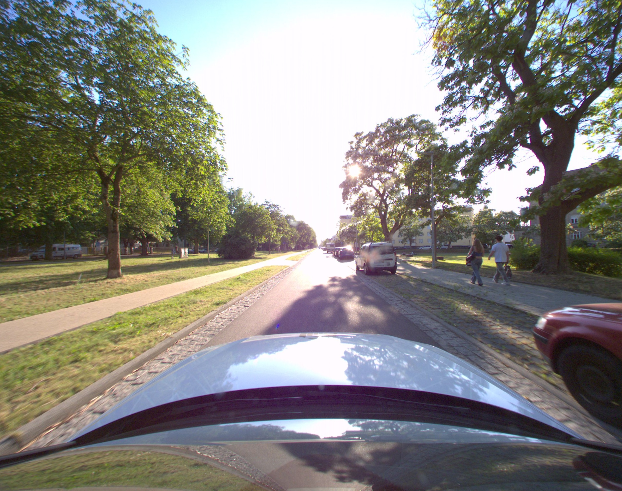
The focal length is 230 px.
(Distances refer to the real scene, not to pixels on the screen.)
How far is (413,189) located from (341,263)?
30.5 feet

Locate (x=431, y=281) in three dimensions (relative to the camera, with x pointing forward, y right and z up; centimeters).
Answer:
(948, 472, -149)

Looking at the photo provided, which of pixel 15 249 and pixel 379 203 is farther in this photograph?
pixel 15 249

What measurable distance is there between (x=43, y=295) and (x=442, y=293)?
37.3 ft

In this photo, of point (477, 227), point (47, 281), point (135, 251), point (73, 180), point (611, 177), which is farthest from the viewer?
point (135, 251)

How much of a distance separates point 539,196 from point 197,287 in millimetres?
12142

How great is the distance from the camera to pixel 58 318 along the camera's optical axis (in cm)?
476

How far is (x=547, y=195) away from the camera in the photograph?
7.29 metres

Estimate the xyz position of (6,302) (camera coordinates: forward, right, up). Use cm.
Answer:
(547, -726, -136)

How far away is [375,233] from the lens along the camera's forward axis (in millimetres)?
40559

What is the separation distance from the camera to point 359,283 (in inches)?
392

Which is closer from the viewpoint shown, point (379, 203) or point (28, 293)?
point (28, 293)

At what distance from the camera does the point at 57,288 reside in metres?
7.24

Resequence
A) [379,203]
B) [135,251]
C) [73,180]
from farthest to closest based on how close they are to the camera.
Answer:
[135,251] > [379,203] > [73,180]

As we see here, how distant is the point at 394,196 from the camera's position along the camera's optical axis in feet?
75.6

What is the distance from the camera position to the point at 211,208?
690 inches

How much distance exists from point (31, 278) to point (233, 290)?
34.2 feet

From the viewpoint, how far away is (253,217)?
27870mm

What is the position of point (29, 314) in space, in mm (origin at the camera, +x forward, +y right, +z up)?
(4980, -6109, -1488)

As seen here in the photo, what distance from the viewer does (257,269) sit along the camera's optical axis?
1582 cm

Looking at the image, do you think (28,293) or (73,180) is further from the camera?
(73,180)

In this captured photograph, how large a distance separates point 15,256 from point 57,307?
59.7 meters

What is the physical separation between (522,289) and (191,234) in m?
44.9
